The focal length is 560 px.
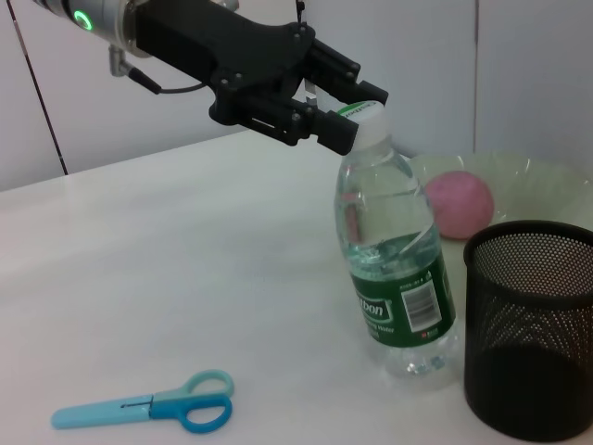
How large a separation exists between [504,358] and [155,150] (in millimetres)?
709

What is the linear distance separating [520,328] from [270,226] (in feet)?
1.163

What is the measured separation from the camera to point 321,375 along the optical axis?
401 millimetres

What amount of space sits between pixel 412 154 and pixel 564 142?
9.89 inches

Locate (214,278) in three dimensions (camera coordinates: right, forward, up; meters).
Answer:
(-0.084, 0.533, -0.052)

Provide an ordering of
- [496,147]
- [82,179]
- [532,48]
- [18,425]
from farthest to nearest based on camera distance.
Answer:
[82,179] > [496,147] > [532,48] > [18,425]

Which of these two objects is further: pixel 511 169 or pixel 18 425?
pixel 511 169

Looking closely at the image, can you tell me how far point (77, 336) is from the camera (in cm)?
47.5

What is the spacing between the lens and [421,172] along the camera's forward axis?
584mm

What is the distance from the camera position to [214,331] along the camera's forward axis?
0.461m

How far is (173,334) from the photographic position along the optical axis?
0.463 m

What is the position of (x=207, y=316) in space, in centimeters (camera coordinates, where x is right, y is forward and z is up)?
(-8.1, 48.0, -8.0)

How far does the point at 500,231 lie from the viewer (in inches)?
13.78

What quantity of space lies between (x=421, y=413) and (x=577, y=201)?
25.3 cm

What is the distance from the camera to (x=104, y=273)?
0.564 m

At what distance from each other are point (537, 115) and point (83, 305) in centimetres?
45.8

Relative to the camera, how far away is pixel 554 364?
0.306 m

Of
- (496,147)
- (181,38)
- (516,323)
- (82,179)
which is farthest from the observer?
(82,179)

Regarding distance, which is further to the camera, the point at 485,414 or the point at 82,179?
the point at 82,179

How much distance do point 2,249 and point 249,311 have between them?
1.087 feet

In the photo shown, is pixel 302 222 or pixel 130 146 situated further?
pixel 130 146

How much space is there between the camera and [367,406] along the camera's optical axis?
0.372 m

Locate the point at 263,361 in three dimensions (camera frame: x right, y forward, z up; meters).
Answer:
(-0.029, 0.422, -0.103)
